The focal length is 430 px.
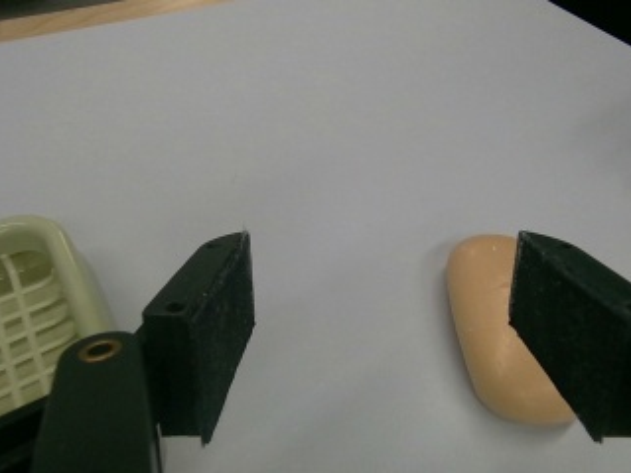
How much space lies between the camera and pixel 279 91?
0.31 meters

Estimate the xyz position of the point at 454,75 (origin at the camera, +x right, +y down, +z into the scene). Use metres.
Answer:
(0.112, -0.129, 0.338)

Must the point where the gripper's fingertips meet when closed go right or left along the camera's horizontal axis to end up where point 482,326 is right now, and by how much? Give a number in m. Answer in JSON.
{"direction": "right", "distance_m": 0.055}

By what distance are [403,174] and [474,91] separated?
12.0 centimetres

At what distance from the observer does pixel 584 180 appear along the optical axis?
0.27 metres

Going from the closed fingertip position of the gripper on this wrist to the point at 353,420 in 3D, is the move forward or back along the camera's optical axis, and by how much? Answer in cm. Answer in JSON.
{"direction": "forward", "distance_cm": 6.1}

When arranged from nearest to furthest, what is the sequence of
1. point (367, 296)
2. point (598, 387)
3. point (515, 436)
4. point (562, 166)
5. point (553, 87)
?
1. point (598, 387)
2. point (515, 436)
3. point (367, 296)
4. point (562, 166)
5. point (553, 87)

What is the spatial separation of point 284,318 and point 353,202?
0.08 meters

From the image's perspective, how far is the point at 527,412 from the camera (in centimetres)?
16.5

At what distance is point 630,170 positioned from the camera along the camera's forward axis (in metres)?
0.28

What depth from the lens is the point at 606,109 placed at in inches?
12.92

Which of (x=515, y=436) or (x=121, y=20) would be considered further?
(x=121, y=20)

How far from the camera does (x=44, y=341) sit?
0.17 m

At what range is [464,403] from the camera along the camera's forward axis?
0.592ft

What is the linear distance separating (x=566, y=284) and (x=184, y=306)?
0.07 metres

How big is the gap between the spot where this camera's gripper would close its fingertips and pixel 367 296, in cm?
10.0

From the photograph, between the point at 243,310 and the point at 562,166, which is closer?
the point at 243,310

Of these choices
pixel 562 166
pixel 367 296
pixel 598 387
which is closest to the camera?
pixel 598 387

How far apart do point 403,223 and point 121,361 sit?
0.19 meters

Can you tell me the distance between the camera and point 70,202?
23.1 centimetres

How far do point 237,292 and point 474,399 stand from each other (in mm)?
138

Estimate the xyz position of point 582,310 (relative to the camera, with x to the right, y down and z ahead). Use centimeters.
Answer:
(4.8, 1.3, 7.4)

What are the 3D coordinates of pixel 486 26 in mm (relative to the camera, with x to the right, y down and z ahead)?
(163, -200, 398)

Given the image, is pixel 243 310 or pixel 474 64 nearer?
pixel 243 310

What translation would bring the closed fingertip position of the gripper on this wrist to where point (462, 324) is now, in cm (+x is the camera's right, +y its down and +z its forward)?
(4.9, 3.1, 7.0)

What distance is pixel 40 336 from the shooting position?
0.17 meters

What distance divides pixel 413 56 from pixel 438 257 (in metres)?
0.20
